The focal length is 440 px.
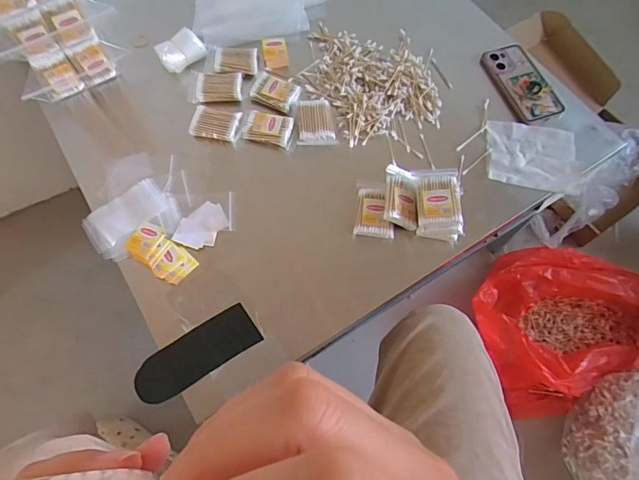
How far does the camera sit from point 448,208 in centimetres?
60.8

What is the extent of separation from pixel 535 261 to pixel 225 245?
0.738 meters

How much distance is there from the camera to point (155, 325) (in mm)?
587

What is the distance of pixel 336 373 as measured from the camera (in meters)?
1.030

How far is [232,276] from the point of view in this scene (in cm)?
62.2

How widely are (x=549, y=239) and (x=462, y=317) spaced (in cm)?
54.0

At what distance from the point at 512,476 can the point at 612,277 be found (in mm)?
659

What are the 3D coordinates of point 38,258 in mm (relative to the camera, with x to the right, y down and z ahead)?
(-709, 45, 1106)

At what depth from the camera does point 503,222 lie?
67.4cm

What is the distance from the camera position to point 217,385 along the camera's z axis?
561 mm

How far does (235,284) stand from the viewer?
0.618 meters

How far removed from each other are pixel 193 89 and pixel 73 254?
62.9 cm

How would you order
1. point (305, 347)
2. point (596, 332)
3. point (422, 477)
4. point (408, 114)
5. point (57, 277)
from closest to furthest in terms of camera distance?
point (422, 477), point (305, 347), point (408, 114), point (596, 332), point (57, 277)

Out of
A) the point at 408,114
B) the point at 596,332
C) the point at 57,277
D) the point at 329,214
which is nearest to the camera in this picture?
the point at 329,214

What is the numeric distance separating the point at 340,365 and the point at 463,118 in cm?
61.4

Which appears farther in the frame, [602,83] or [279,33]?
[602,83]

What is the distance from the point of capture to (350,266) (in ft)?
2.027

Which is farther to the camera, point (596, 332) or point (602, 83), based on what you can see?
point (602, 83)

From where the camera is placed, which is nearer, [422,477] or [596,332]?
[422,477]

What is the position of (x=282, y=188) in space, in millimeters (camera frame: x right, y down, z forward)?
(-57, -79, 676)

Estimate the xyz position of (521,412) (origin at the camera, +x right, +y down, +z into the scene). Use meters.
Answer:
(0.436, 0.373, 0.949)

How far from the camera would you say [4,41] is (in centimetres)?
62.3

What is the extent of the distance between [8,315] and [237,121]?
821mm
